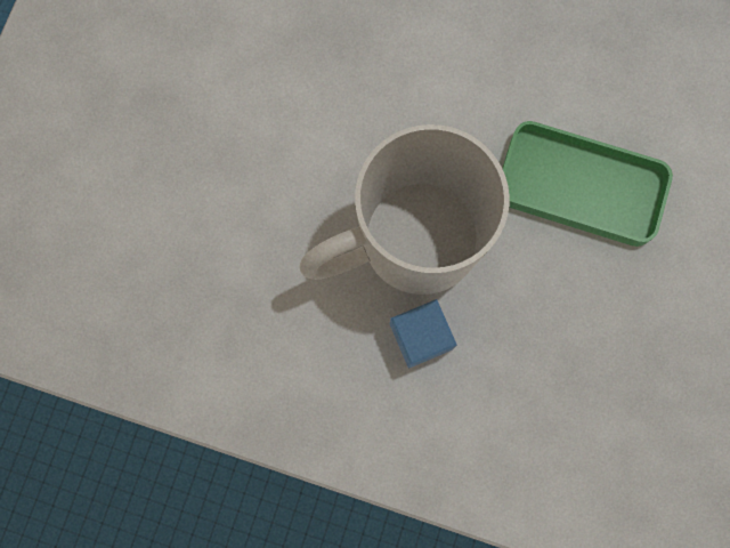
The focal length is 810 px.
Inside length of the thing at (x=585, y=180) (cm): 9
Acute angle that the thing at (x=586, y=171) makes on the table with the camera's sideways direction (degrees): 18
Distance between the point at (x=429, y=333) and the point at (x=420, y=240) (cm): 7
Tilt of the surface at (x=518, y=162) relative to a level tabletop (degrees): 0
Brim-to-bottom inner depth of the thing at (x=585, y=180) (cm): 1
